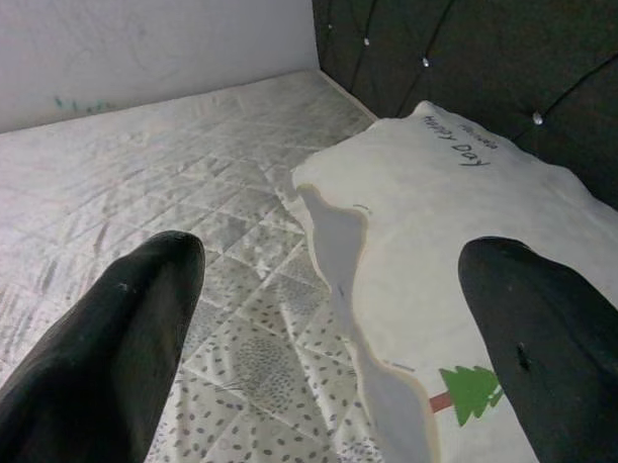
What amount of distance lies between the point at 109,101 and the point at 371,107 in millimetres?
821

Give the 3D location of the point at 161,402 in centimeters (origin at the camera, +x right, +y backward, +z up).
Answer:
(-2.9, -8.0, -3.4)

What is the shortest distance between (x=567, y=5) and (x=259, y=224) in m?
0.503

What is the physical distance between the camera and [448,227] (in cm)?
39.0

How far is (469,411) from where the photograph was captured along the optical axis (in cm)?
29.4

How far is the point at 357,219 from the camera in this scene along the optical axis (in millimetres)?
466

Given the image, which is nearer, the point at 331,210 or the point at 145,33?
the point at 331,210

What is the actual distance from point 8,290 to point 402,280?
616 mm

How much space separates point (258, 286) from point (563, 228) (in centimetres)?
38.2

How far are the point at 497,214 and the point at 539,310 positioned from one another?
1.128ft

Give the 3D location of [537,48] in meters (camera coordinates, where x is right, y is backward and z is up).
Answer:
(0.273, -0.487, 0.220)

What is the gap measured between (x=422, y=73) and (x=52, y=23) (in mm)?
1024

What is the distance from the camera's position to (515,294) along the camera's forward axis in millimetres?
79

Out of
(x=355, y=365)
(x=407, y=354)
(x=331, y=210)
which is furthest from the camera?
(x=331, y=210)

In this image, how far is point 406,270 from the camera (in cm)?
38.5

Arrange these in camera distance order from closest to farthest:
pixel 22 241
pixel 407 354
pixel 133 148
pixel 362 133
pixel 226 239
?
pixel 407 354, pixel 362 133, pixel 226 239, pixel 22 241, pixel 133 148

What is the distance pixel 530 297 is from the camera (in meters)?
0.074

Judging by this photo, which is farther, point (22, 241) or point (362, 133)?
point (22, 241)

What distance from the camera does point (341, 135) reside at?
3.053ft

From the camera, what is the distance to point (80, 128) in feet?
3.838

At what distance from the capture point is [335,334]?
0.514 meters

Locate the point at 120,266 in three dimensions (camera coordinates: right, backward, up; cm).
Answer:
(-3.5, -7.7, -0.7)

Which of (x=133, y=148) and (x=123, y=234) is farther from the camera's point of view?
(x=133, y=148)
